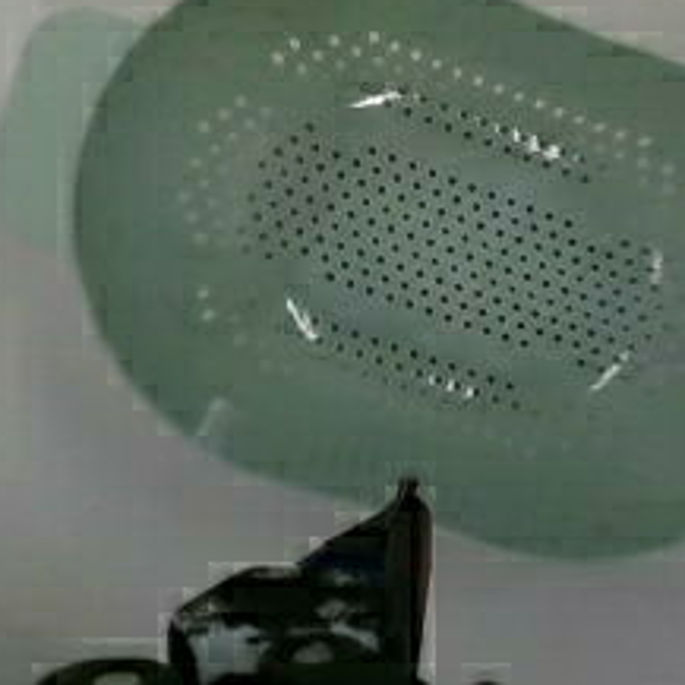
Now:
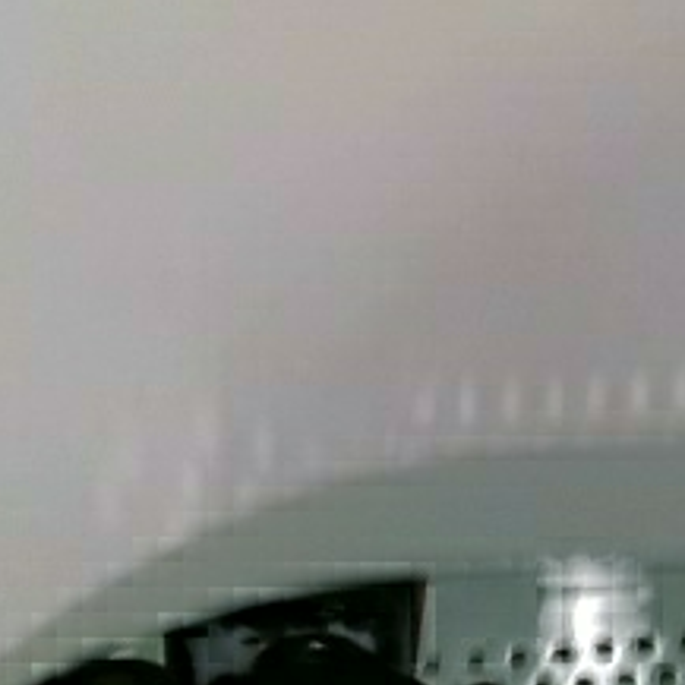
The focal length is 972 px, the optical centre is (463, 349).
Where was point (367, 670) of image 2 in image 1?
on the gripper
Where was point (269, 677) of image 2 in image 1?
on the gripper
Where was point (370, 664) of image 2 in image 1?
on the gripper
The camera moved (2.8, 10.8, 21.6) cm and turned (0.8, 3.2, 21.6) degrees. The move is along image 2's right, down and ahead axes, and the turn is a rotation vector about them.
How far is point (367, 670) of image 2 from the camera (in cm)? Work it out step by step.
Match in image 1: it moves with the camera, so can't triangulate
Depth by eye: about 10.3 cm
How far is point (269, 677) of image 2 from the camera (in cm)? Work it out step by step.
Match in image 1: it moves with the camera, so can't triangulate
Depth by eye: about 10.2 cm
